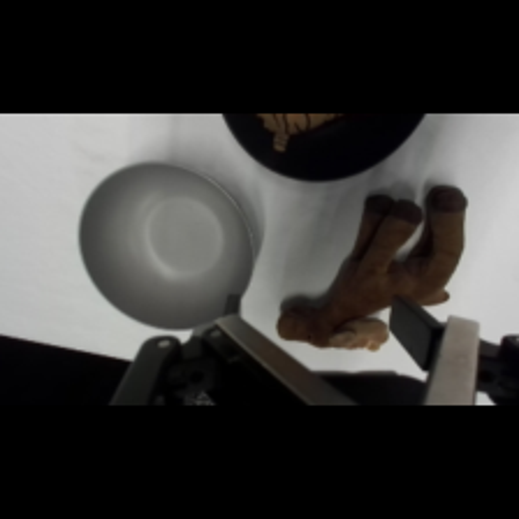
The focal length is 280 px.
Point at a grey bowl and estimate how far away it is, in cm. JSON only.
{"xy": [167, 246], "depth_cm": 33.1}
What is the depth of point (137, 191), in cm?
29.1
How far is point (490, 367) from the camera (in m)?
0.099
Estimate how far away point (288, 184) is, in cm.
29.9
